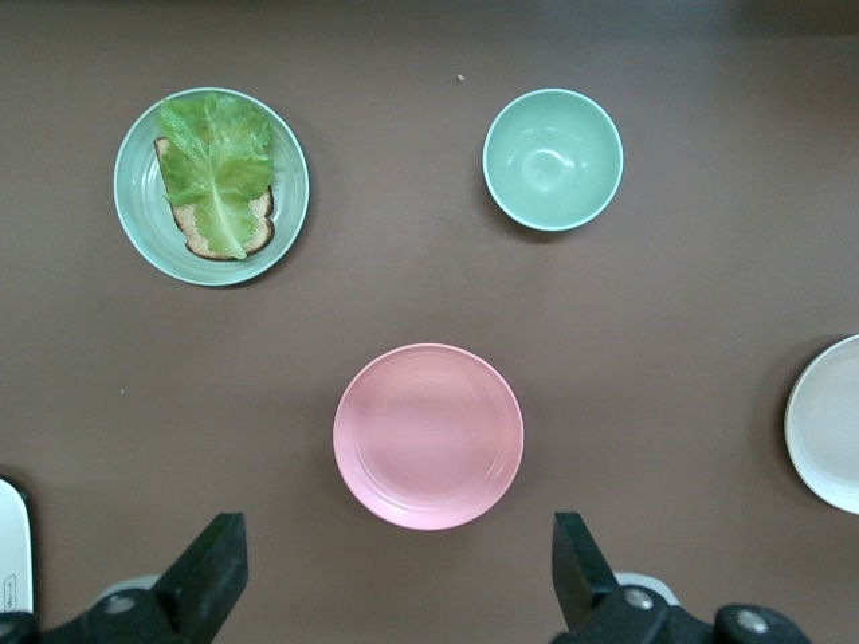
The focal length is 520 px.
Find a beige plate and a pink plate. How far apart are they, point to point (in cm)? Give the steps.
Beige plate: pixel (828, 424), depth: about 54.5 cm
Pink plate: pixel (427, 436), depth: about 56.5 cm
Offset across the image: about 42.5 cm
Depth offset = 56.5 - 54.5 = 2.0 cm
Straight-line distance = sqrt(offset across the image^2 + depth offset^2) = sqrt(42.5^2 + 2.0^2) = 42.5 cm
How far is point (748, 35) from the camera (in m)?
0.537
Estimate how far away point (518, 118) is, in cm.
51.8
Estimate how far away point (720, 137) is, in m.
0.544
